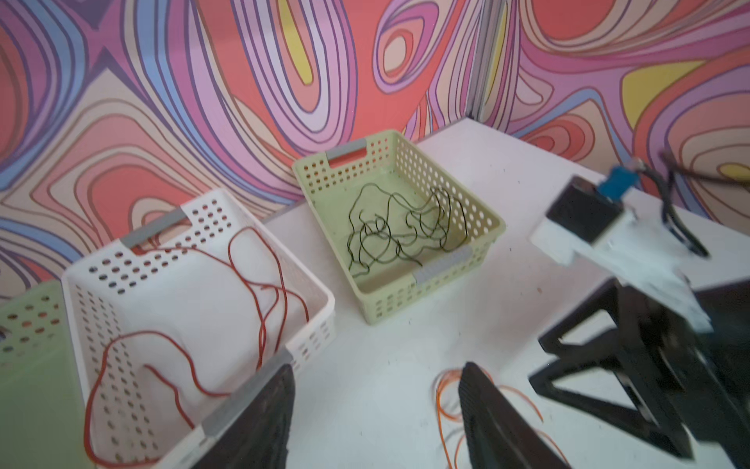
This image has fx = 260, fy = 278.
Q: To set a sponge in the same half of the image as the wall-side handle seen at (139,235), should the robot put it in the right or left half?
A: left
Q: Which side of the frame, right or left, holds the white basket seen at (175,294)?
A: left
